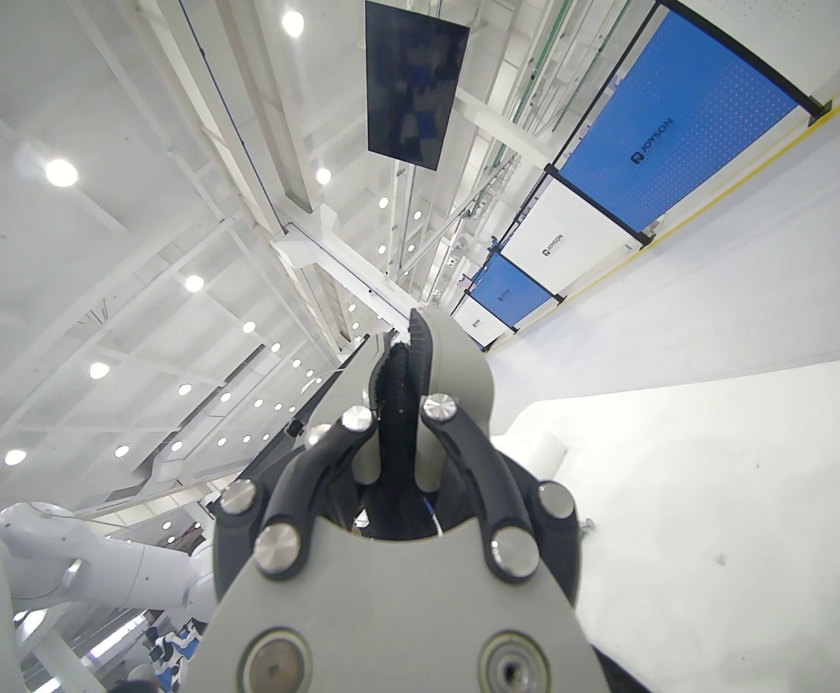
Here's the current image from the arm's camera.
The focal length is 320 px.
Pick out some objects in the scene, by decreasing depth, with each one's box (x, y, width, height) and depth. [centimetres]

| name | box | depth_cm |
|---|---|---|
| white partition panel | [453, 296, 56, 50] | 439.9 |
| round ceiling light | [184, 275, 21, 18] | 389.2 |
| blue partition panel | [471, 253, 82, 74] | 383.3 |
| round ceiling light | [89, 362, 21, 18] | 336.1 |
| white partition panel | [502, 180, 136, 113] | 308.1 |
| round ceiling light | [282, 11, 22, 27] | 292.0 |
| black hanging display screen | [366, 1, 103, 169] | 255.2 |
| blue partition panel | [560, 12, 237, 219] | 182.3 |

